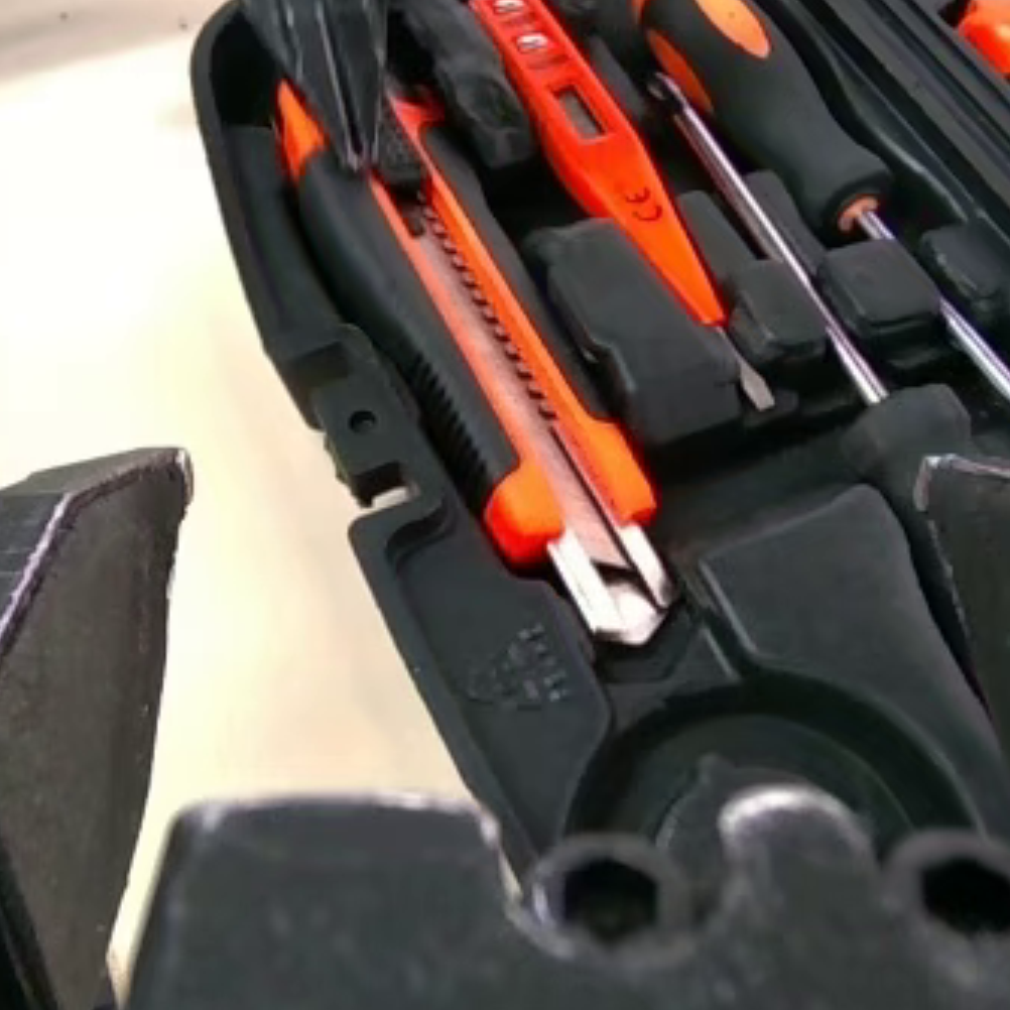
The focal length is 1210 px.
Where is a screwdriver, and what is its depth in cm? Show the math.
Location: (597, 155)
Edge pixels: (596, 217), (661, 179)
Span in the image = √((661 - 596)² + (217 - 179)²) = 75 px
True span ≈ 1.6 cm
Depth = focal length · true span / span in the image = 1210 · 1.6 / 75 = 25.8 cm
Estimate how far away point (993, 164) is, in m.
0.234
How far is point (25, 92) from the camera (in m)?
0.285
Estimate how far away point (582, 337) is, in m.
0.220
